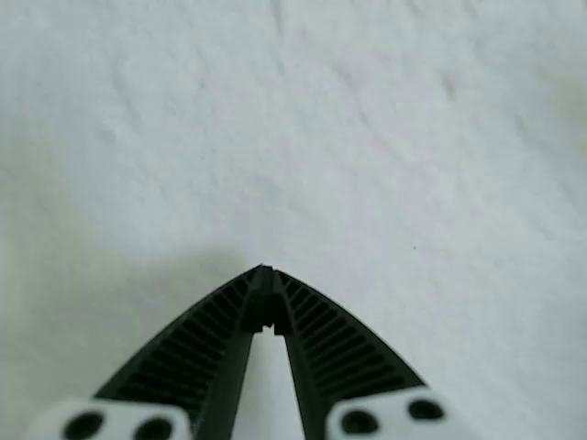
- viewer distance to point x=256, y=335: 13.7 centimetres
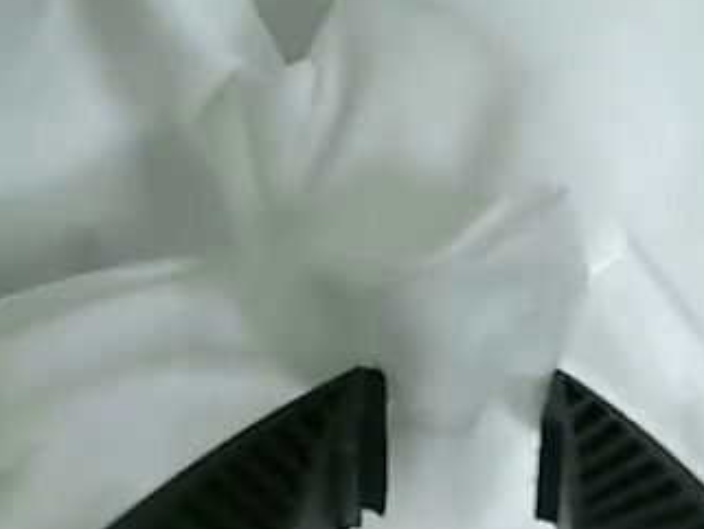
- viewer distance to point x=358, y=181: 15.3 centimetres
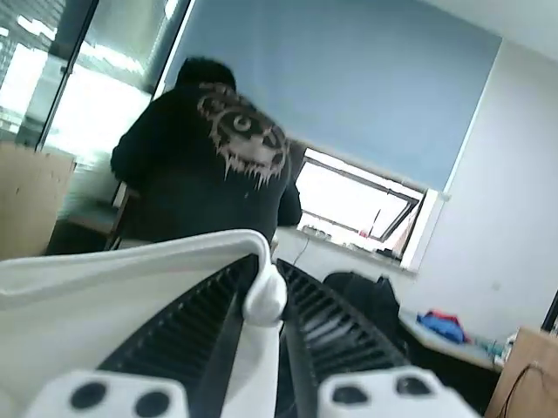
- viewer distance to point x=112, y=99: 172.0 centimetres
